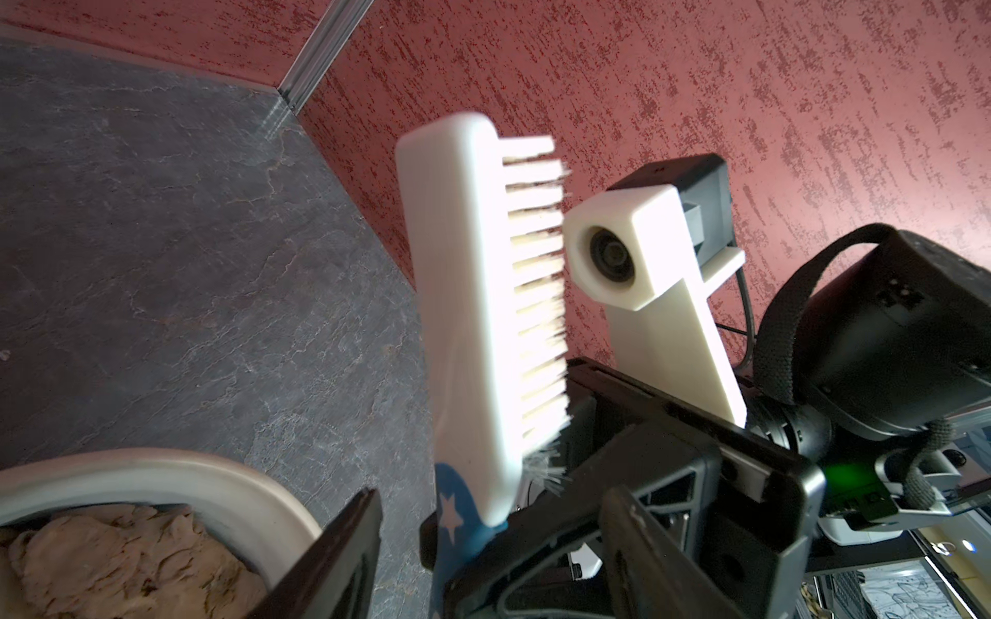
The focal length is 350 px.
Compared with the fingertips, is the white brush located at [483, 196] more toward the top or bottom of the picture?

Top.

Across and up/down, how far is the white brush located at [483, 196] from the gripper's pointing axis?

0.2 cm to the left, then 7.4 cm up.

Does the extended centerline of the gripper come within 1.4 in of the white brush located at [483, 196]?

No.

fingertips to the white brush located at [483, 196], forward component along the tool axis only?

About 1.3 cm.

